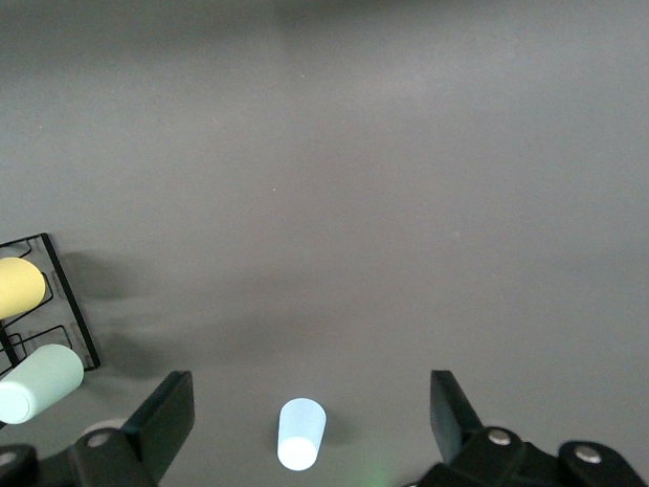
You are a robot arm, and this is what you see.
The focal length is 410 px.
What depth does the camera see the surface at (8, 227) at?
Options: 60.6 centimeters | 237.3 centimeters | 30.6 centimeters | 119.9 centimeters
60.6 centimeters
i need the depth for the surface at (207, 429)
Options: 32.8 centimeters | 68.2 centimeters
68.2 centimeters
Distance of the surface at (397, 219) relative to the surface at (382, 427)?
Options: 17.6 centimeters | 35.3 centimeters
35.3 centimeters
Is the gap between the camera and the surface at (400, 225) smaller than 100 centimeters?
Options: No | Yes
Yes
Tell me how far into the scene the surface at (478, 247) sits, measured from the camera.
Options: 59.2 centimeters | 111.8 centimeters
59.2 centimeters
How far into the scene is the surface at (390, 290), counting from the camera?
Options: 97.9 centimeters | 61.2 centimeters
61.2 centimeters
How far is the surface at (382, 427) from me, looking through this camera?
Options: 122.4 centimeters | 223.1 centimeters | 67.2 centimeters | 36.9 centimeters
67.2 centimeters
